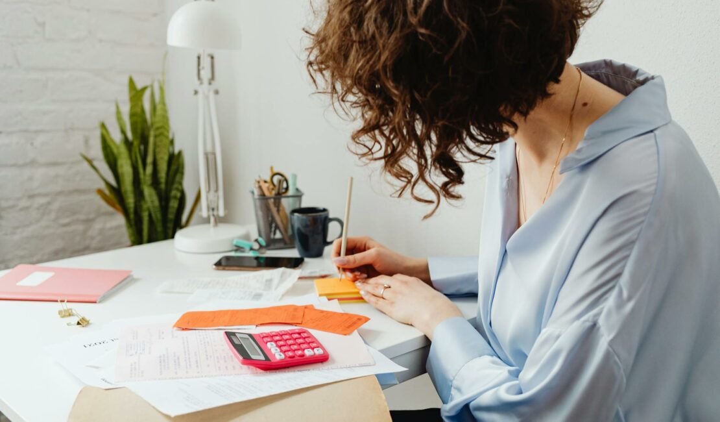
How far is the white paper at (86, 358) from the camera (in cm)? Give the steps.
Opposite edges: (50, 350), (115, 350)
Physical size ≈ 8.9 cm
Size in the image = 115 − 50 = 65 px
Focal length ≈ 600 px
Depth = focal length × physical size / size in the image = 600 × 8.9 / 65 = 82.2 cm
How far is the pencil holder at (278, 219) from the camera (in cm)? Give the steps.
Opposite edges: (277, 195), (277, 249)
Physical size ≈ 12.7 cm
Size in the image = 249 − 195 = 54 px
Depth = focal length × physical size / size in the image = 600 × 12.7 / 54 = 141.1 cm
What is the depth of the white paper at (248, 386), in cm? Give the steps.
Opposite edges: (146, 400), (396, 363)
Physical size ≈ 30.3 cm
Size in the image = √((396 − 146)² + (400 − 363)²) = 253 px
Depth = focal length × physical size / size in the image = 600 × 30.3 / 253 = 71.9 cm
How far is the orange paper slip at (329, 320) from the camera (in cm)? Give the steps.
Opposite edges: (303, 307), (369, 320)
Physical size ≈ 10.5 cm
Size in the image = √((369 − 303)² + (320 − 307)²) = 67 px
Depth = focal length × physical size / size in the image = 600 × 10.5 / 67 = 94.0 cm
